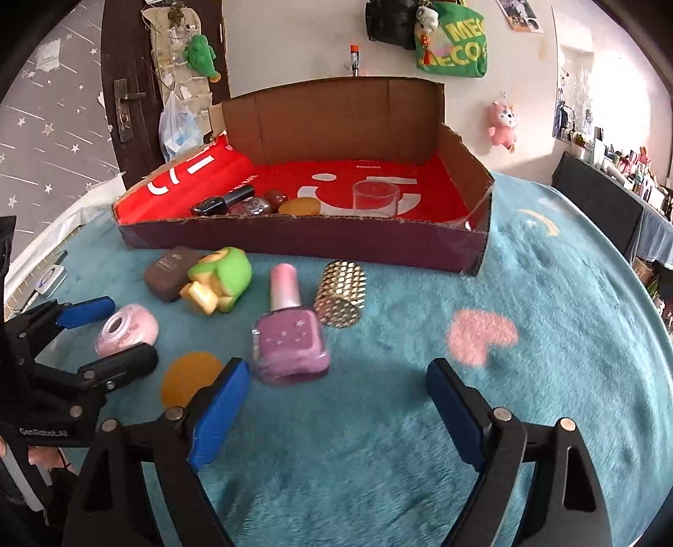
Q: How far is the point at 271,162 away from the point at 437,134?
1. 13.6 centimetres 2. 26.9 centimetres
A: 2
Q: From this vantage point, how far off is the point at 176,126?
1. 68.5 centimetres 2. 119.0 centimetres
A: 1
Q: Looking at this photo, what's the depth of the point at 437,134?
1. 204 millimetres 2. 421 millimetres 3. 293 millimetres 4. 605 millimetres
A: 3
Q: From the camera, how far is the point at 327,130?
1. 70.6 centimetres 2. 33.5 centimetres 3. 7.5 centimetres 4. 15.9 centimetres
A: 2
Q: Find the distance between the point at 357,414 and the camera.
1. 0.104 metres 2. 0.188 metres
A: 1
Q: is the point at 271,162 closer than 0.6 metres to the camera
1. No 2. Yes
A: 2
